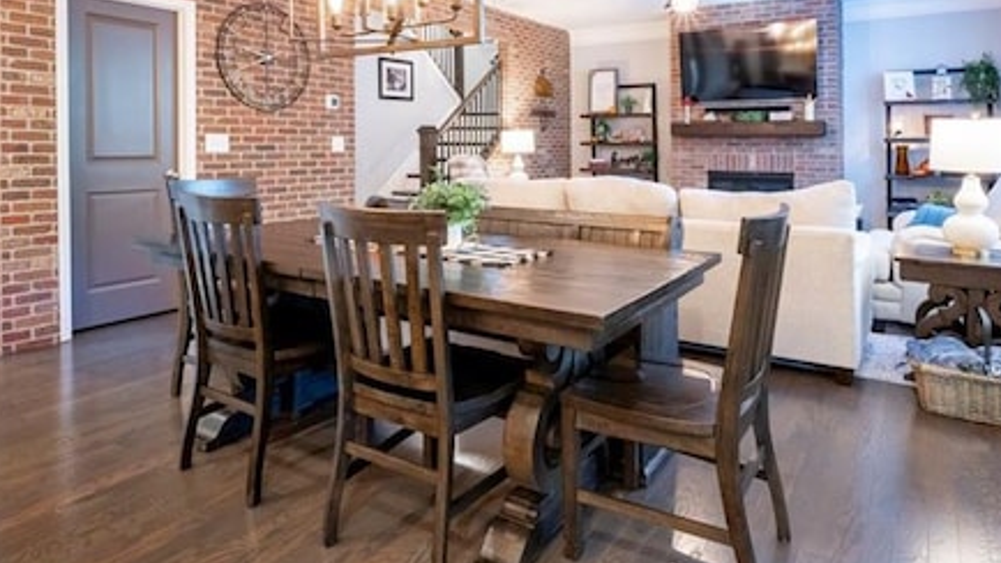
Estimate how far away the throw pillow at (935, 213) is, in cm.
497.3
